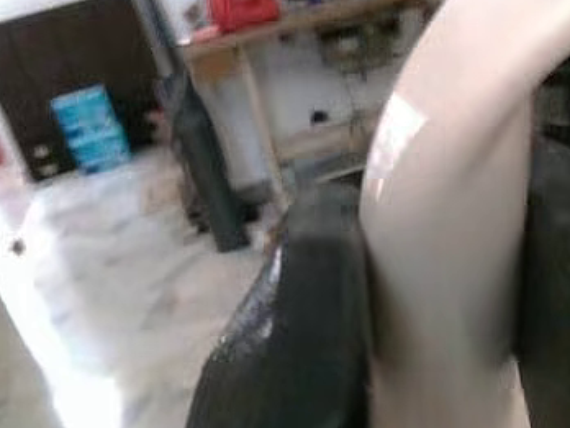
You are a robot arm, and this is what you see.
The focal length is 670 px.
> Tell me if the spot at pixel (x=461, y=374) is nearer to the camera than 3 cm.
no
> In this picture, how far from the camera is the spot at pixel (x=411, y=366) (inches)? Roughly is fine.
Around 3 in.
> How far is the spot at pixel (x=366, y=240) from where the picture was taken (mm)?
About 76 mm.
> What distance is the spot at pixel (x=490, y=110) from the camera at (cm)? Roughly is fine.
6 cm, roughly.
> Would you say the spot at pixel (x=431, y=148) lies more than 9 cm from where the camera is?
no
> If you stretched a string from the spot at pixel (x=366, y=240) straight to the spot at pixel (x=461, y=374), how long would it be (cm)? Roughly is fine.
About 2 cm apart.
